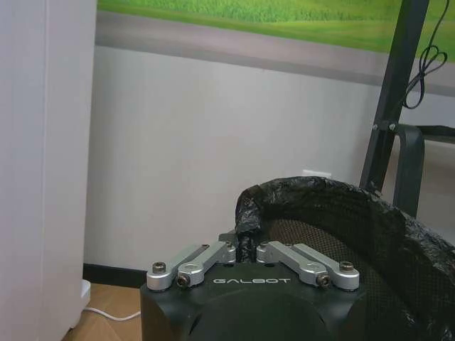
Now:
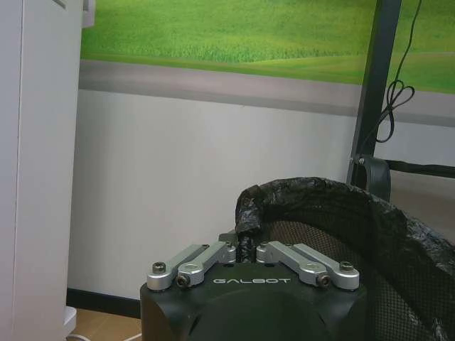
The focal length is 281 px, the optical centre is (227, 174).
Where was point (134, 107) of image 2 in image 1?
[144, 67]
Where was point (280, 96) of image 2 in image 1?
[302, 61]
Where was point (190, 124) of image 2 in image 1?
[206, 88]
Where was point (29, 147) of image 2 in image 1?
[54, 101]
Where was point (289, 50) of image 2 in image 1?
[313, 11]
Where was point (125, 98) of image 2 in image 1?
[135, 56]
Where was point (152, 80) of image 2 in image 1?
[166, 37]
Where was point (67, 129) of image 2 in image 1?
[86, 85]
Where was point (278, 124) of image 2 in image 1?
[298, 90]
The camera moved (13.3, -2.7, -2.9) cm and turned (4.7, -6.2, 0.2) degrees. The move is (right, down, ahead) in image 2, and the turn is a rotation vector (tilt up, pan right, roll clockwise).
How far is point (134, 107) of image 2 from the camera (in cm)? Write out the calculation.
Same point in image 1: (144, 67)
Lens distortion: small
With the camera's turn undone = (144, 67) rotated by (-4.7, 6.2, -0.2) degrees = (178, 95)
Parallax in x = 178 - 134 = 44 px
Pixels from centre = 178 - 227 = -49 px
Depth = (focal length * move right - pixels from centre * move ahead) / parallax = (281 * 13.3 - (-49) * (-2.9)) / 44 = (3737.3 - 142.1) / 44 = 3595.2 / 44 = 81.7 cm
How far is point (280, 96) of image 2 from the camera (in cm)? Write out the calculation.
Same point in image 1: (302, 61)
Lens distortion: small
With the camera's turn undone = (302, 61) rotated by (-4.7, 6.2, -0.2) degrees = (333, 83)
Parallax in x = 333 - 280 = 53 px
Pixels from centre = 333 - 227 = 106 px
Depth = (focal length * move right - pixels from centre * move ahead) / parallax = (281 * 13.3 - 106 * (-2.9)) / 53 = (3737.3 - (-307.4)) / 53 = 4044.7 / 53 = 76.3 cm
